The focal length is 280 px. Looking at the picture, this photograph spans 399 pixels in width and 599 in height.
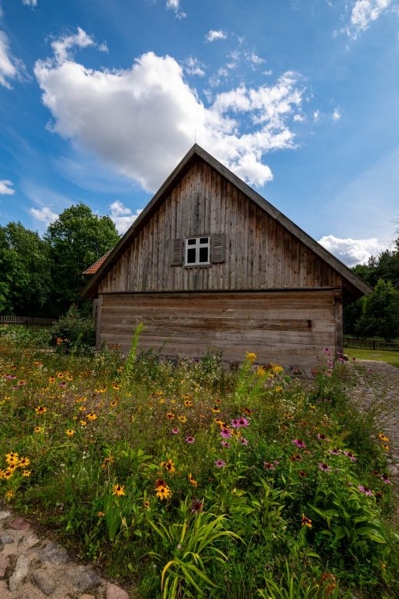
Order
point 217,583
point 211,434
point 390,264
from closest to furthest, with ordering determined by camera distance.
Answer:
1. point 217,583
2. point 211,434
3. point 390,264

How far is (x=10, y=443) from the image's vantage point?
3.20 m

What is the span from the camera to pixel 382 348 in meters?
27.8

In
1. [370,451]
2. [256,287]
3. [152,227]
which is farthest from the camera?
[152,227]

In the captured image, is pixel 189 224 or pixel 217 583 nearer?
pixel 217 583

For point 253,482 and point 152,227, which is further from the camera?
point 152,227

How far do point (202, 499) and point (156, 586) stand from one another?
616 mm

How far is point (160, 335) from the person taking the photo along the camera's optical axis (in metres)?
10.8

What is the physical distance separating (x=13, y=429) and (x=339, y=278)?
27.4 ft

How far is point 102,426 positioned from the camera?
3.50 m

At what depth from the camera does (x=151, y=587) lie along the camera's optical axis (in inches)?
73.5

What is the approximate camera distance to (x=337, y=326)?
8469mm

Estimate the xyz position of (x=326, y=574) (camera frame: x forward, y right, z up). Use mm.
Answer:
(1828, 820, -1777)

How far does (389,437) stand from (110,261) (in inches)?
404

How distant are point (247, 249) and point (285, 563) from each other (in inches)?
328

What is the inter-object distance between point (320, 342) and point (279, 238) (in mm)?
3444

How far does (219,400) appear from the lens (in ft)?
15.2

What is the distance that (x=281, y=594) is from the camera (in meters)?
1.77

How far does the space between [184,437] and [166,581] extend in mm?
1866

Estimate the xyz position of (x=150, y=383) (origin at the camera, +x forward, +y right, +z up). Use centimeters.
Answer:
(611, -105, -181)

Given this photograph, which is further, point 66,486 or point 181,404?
point 181,404

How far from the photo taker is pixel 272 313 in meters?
9.13

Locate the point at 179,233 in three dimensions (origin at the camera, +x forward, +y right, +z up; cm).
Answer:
(1059, -73, 248)
